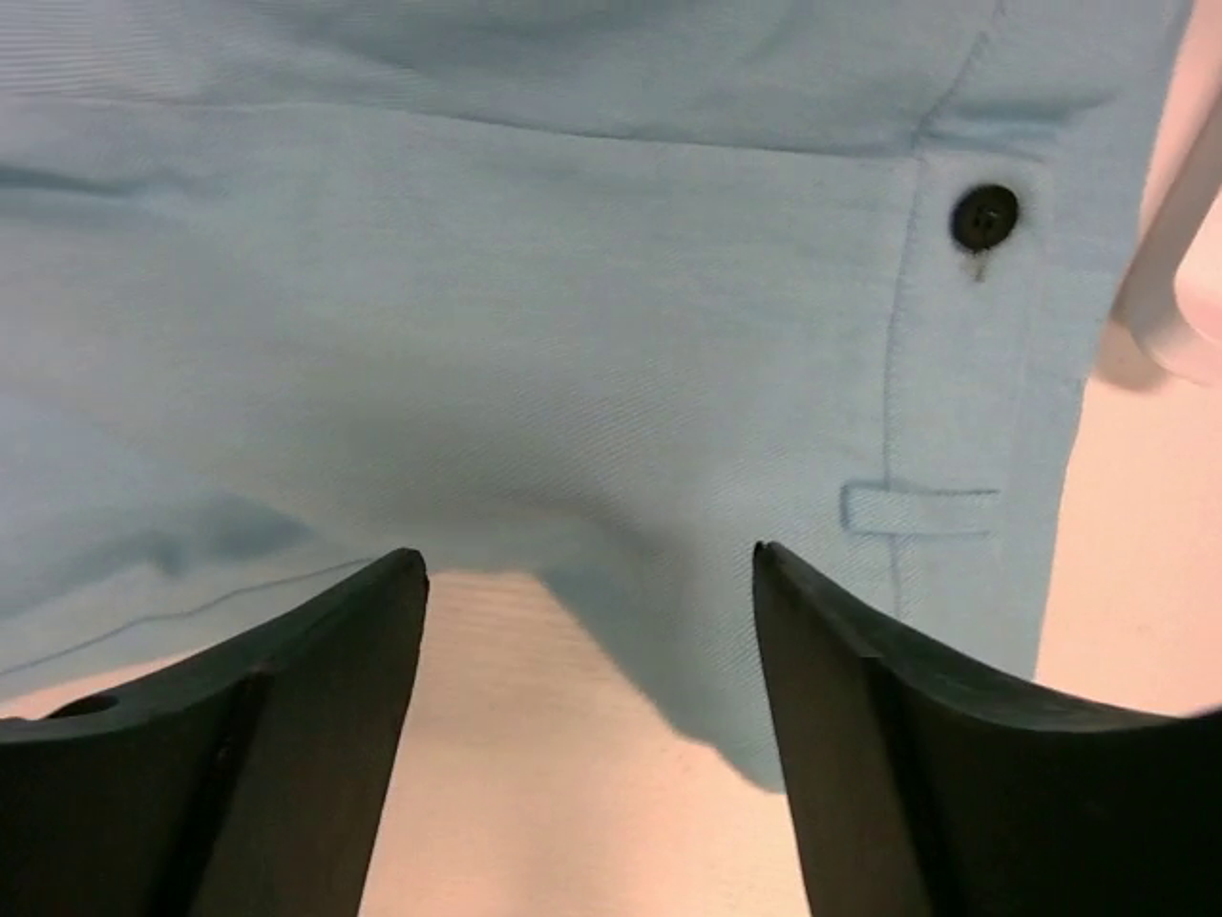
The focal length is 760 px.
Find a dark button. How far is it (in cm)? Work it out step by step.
Position in the image: (984, 214)
Edge pixels: (958, 244), (1010, 191)
Size in the image = sqrt((1010 - 958)^2 + (244 - 191)^2) = 74 px
Actual size: about 2.1 cm
Depth = focal length * actual size / size in the image = 760 * 2.1 / 74 = 21.6 cm
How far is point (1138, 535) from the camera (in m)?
0.24
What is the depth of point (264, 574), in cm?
23.6
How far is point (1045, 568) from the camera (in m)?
0.25
